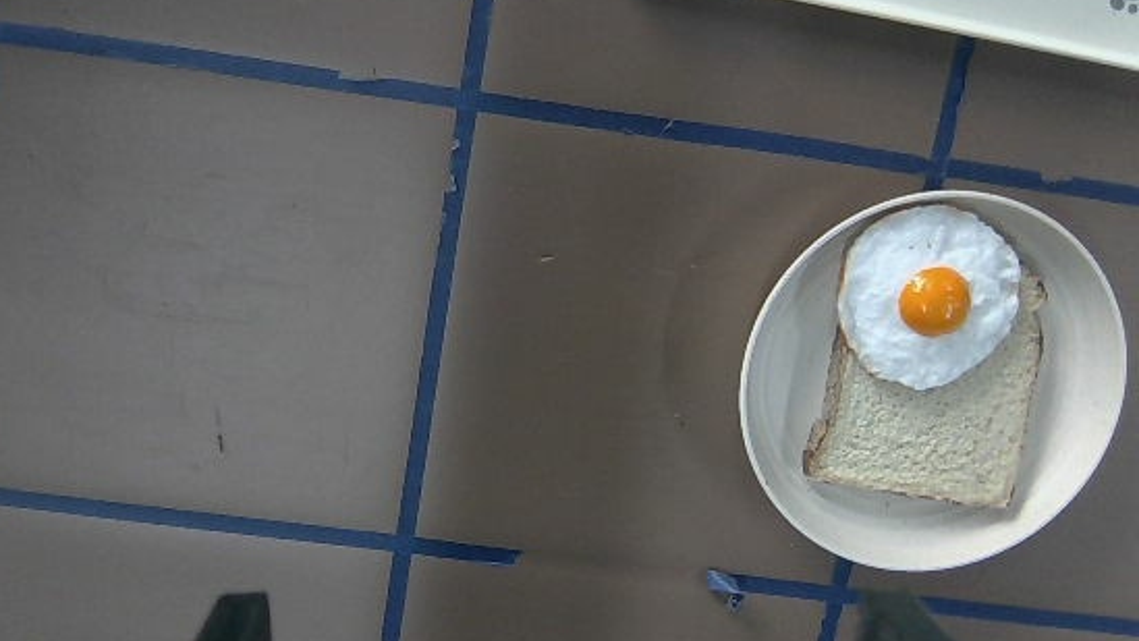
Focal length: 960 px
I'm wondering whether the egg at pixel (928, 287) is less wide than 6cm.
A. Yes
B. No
B
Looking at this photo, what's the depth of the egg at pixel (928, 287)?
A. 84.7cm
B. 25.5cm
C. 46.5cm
C
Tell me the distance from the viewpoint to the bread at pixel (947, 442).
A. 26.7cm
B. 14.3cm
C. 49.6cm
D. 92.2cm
C
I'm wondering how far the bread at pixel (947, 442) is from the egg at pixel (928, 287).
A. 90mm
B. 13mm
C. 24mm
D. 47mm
A
